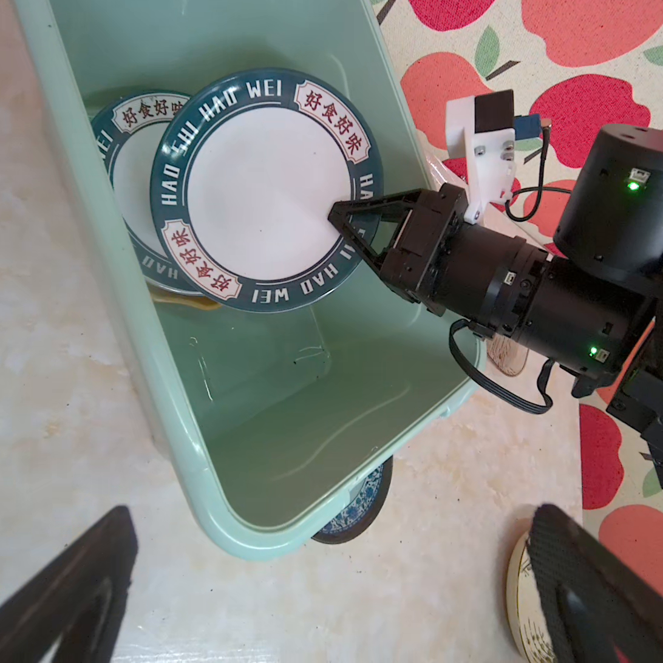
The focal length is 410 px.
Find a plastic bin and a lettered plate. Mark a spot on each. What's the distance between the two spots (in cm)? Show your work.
Plastic bin: pixel (203, 11), depth ≈ 33.8 cm
Lettered plate: pixel (259, 193), depth ≈ 31.0 cm
Offset in the image plane ≈ 15.6 cm
Depth offset = 33.8 − 31.0 = 2.8 cm
Total distance = √(offset in the image plane² + depth offset²) = √(15.6² + 2.8²) = 15.8 cm
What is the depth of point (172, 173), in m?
0.289
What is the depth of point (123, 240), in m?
0.189
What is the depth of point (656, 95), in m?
0.563
